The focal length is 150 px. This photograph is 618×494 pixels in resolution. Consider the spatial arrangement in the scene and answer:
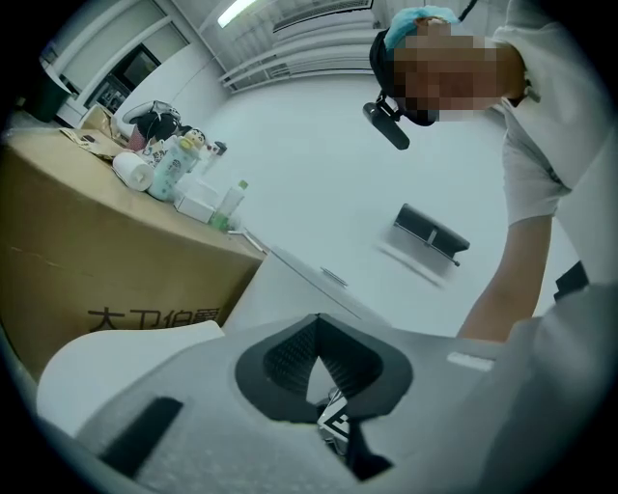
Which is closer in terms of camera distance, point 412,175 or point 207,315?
point 207,315

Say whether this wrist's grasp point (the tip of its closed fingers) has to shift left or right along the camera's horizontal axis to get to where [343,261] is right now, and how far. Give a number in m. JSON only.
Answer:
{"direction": "right", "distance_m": 0.105}

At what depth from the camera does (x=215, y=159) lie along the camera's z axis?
1170mm

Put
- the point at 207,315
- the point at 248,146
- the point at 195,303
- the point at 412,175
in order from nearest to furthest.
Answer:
the point at 195,303 → the point at 207,315 → the point at 412,175 → the point at 248,146

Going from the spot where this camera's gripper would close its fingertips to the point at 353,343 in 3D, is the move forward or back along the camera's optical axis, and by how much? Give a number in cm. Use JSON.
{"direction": "back", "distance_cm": 3.9}

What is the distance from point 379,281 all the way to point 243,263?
470 millimetres

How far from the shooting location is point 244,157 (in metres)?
1.00

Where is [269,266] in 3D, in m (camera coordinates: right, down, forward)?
(-0.121, 0.061, 0.377)

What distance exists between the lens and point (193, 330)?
26.6cm

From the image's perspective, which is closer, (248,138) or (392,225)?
(392,225)

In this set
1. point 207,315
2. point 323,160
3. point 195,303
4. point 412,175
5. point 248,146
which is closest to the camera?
point 195,303

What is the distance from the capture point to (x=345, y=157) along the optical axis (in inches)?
28.17

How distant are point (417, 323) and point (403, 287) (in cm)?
15.2

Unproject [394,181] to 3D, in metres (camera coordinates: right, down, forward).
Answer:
(0.370, -0.291, 0.602)

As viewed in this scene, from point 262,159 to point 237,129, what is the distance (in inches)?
35.41

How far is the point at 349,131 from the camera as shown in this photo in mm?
769

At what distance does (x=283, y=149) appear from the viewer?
88.6 centimetres

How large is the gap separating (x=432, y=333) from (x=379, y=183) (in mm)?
668

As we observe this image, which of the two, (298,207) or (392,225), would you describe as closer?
(392,225)

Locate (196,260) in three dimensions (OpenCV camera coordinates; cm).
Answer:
(-24.3, 3.3, 24.9)

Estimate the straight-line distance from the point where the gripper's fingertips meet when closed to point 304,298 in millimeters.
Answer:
228

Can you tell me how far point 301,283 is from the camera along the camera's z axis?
1.105 feet

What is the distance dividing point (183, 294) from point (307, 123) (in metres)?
1.25

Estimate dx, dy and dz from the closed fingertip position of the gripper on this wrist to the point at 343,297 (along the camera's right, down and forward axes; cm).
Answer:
(5.3, 6.3, 19.1)

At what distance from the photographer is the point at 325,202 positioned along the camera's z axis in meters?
0.67

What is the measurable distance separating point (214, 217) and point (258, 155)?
30.62 inches

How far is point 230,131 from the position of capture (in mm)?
1301
